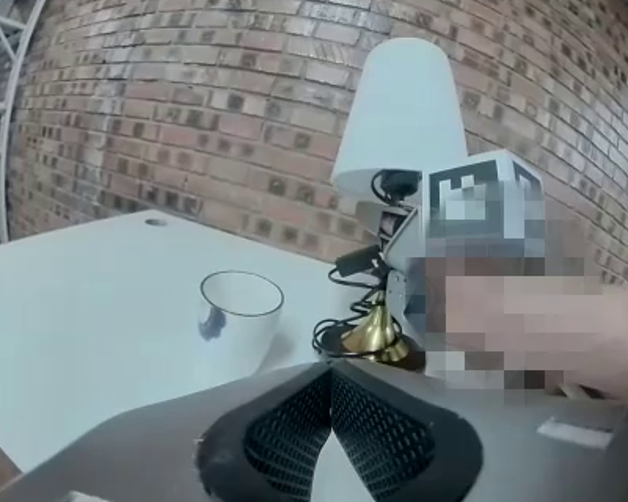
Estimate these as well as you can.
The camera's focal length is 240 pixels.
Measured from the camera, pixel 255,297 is 24 centimeters away.
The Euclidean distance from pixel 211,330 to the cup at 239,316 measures 3 centimeters.
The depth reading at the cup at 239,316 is 18 centimeters.
